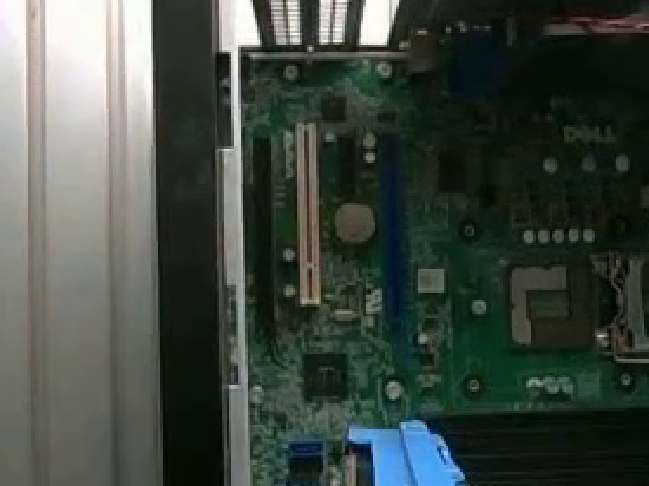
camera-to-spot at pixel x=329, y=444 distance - 44.5 centimetres.
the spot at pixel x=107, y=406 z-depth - 46.3 centimetres.
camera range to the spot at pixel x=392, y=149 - 45.0 centimetres.
